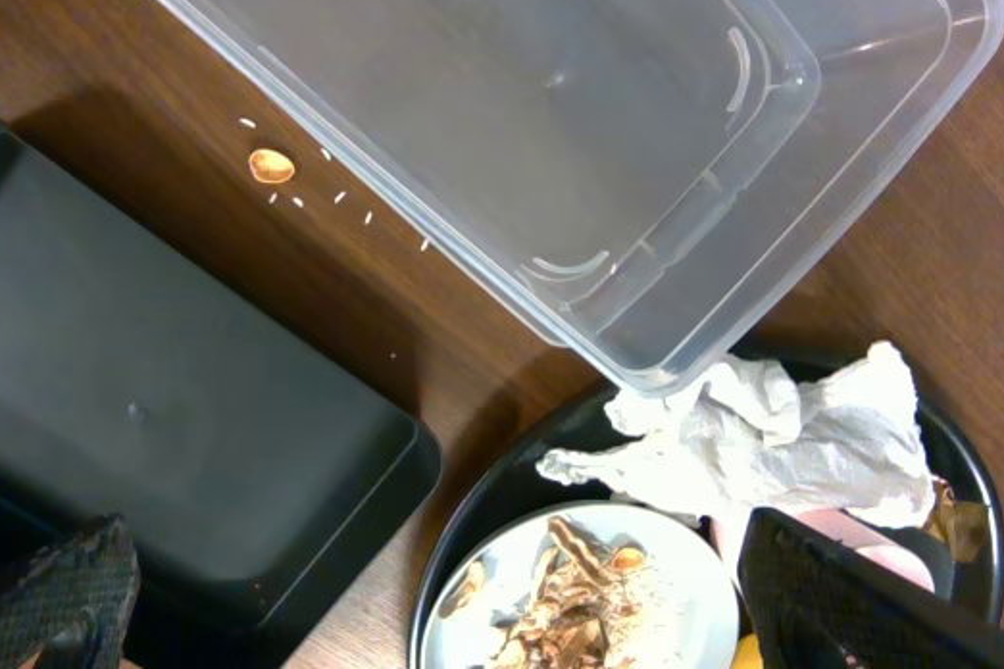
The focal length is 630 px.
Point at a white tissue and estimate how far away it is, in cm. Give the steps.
Location: (756, 441)
Opposite edges: (735, 358), (735, 516)
Apparent size = 516 - 358 = 158 px
Actual size ≈ 8.2 cm
Depth = focal length × actual size / apparent size = 630 × 8.2 / 158 = 32.7 cm
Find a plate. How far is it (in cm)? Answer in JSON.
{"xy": [693, 629], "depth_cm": 36.8}
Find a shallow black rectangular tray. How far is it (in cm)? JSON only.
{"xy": [12, 300], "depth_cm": 29.9}
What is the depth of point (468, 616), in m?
0.356
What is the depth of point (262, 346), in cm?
31.7
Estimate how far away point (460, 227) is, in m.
0.312
